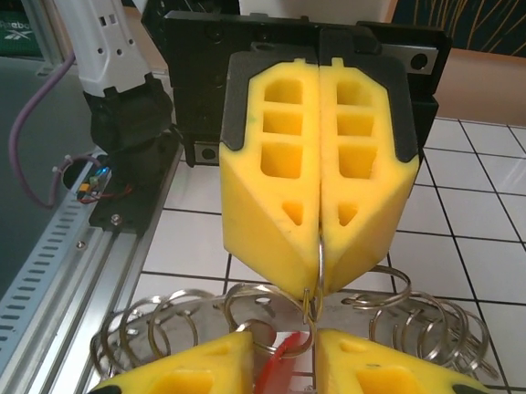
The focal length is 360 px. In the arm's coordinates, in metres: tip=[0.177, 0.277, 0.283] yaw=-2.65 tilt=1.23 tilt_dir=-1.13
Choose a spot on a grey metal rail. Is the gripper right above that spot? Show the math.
Grey metal rail: pixel (49, 268)
Going straight down, the gripper lands at: (285, 350)
Error right in the picture ≈ -0.227 m
Error up in the picture ≈ 0.197 m
Picture right, in the arm's axes = (cos(yaw), sin(yaw)) = (cos(-2.65), sin(-2.65)) = (-0.882, -0.472)
Picture up, in the arm's axes = (-sin(yaw), cos(yaw)) = (0.472, -0.882)
Move = error right × picture right + error up × picture up = -0.227 × (-0.882, -0.472) + 0.197 × (0.472, -0.882) = (0.293, -0.067) m
Target = tip + move = (0.177, 0.277) + (0.293, -0.067) = (0.470, 0.210) m
Distance to move = √(0.293² + (-0.067)²) = 0.301 m
Lined up (within 0.02 m)? 0.301 ≥ 0.02, so no
